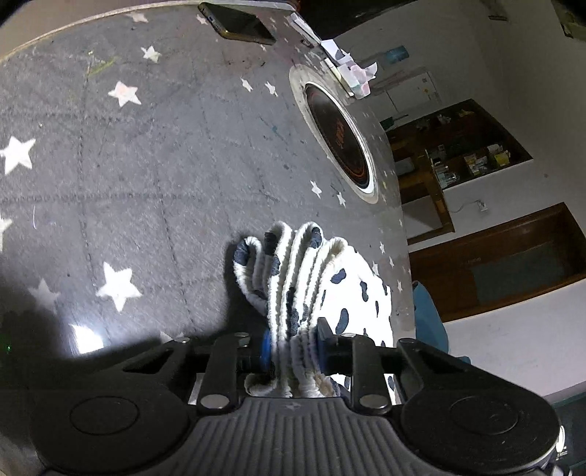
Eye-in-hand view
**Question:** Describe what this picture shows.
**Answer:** A black gripper is at a bunched white cloth with dark spots on a grey table with white stars, with a round dark inset, a phone-like dark object and some wooden furniture beyond.

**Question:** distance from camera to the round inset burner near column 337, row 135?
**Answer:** 48.2 cm

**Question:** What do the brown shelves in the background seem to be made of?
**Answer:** Wood

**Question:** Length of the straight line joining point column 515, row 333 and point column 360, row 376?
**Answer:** 216.8 cm

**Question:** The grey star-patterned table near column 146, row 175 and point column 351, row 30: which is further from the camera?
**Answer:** point column 351, row 30

